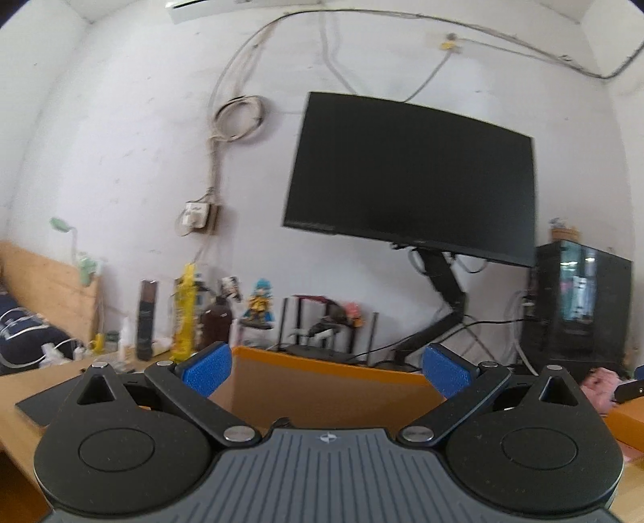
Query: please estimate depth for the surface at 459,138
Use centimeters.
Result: 60.7 cm
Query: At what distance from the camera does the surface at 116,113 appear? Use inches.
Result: 39.7 in
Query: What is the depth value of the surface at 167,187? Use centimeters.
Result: 94.5 cm
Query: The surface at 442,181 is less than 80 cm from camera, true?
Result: Yes
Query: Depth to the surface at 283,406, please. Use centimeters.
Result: 36.5 cm
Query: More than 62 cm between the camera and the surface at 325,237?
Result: Yes
